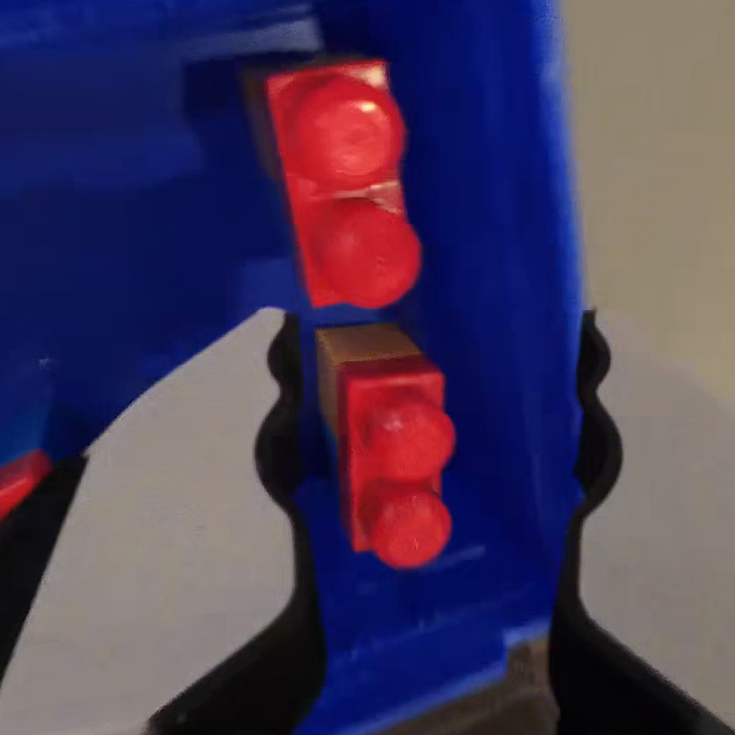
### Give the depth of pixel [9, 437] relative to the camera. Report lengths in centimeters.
Depth: 25 cm.

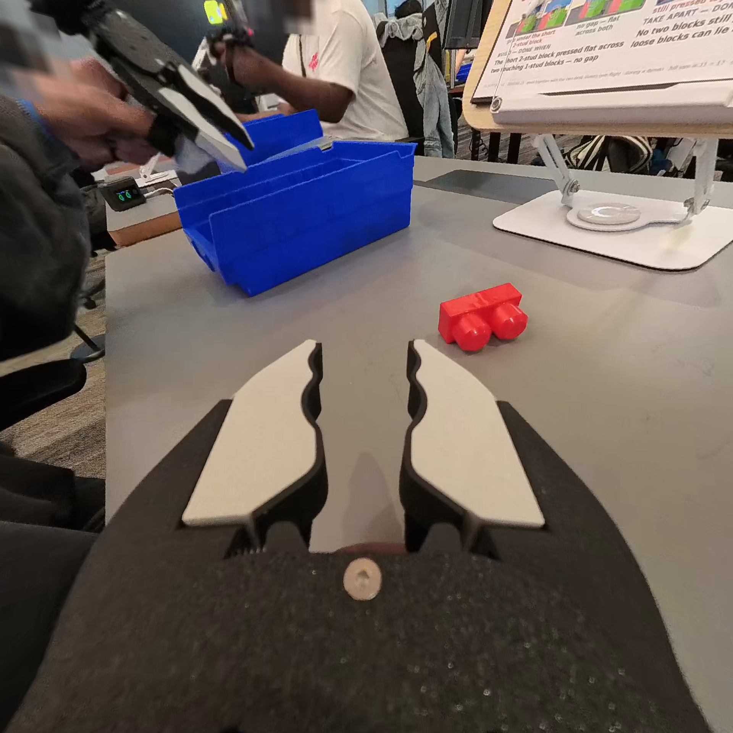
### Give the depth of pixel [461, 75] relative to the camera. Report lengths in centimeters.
Depth: 229 cm.

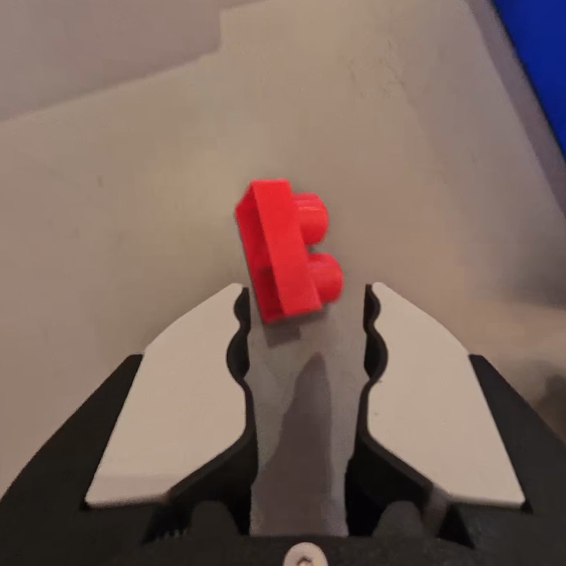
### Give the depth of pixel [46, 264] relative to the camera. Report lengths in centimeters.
Depth: 17 cm.

